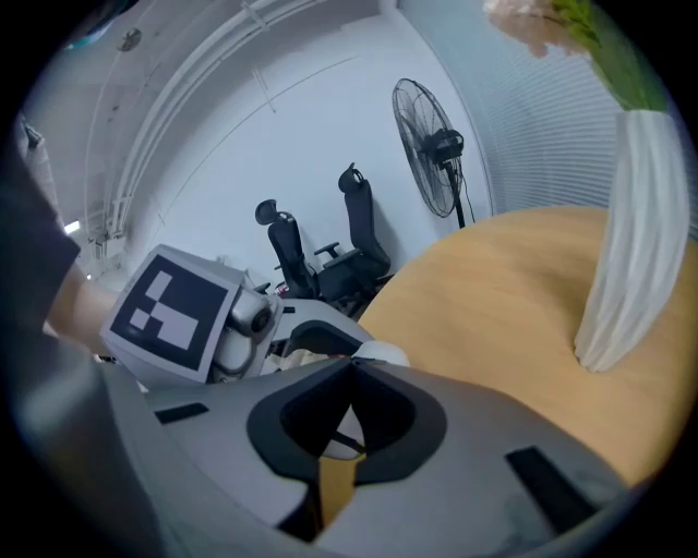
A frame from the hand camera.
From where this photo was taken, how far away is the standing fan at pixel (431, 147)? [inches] Approx. 26.9 inches.
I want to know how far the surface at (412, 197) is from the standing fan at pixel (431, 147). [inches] Approx. 24.5 inches.
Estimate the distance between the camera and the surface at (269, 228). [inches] Approx. 40.0 inches.
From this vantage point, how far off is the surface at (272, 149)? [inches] Approx. 48.0 inches.
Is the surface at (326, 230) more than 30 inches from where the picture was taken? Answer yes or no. Yes.
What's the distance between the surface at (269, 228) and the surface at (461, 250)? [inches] Approx. 42.4 inches.
